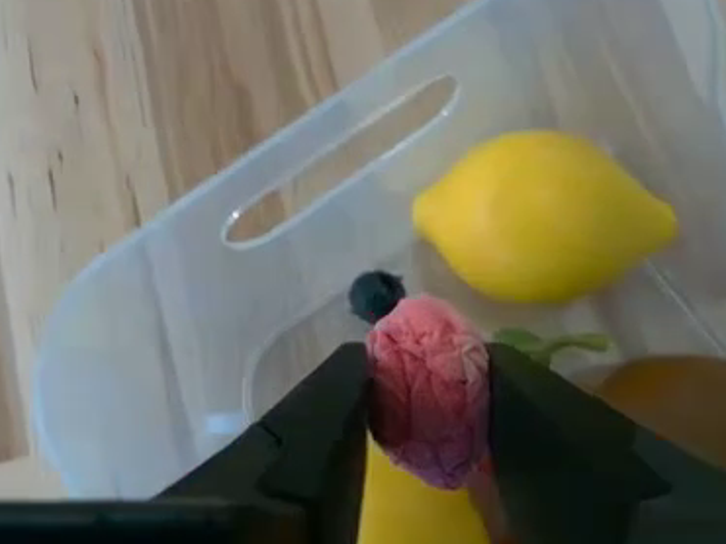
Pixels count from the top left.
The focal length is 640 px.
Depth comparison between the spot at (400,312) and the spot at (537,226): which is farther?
spot at (537,226)

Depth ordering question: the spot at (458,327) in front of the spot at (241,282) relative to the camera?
Yep.

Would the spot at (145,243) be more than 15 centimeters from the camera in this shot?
Yep.

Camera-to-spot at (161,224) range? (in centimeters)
19.0

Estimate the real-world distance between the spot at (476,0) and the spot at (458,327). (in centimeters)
13.3

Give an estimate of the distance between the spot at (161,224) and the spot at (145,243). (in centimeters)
0.7

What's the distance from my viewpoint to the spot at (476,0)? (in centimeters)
19.5

